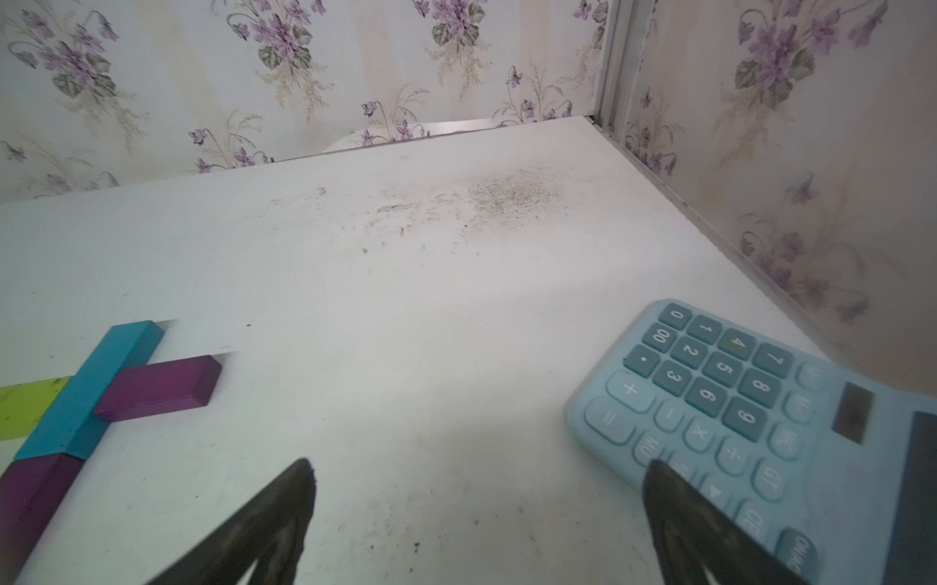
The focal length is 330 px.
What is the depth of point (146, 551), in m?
0.162
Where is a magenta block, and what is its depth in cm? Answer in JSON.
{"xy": [167, 386], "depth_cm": 20.6}
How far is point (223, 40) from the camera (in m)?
0.409
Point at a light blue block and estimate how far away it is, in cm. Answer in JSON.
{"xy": [86, 388], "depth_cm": 21.1}
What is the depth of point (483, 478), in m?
0.173
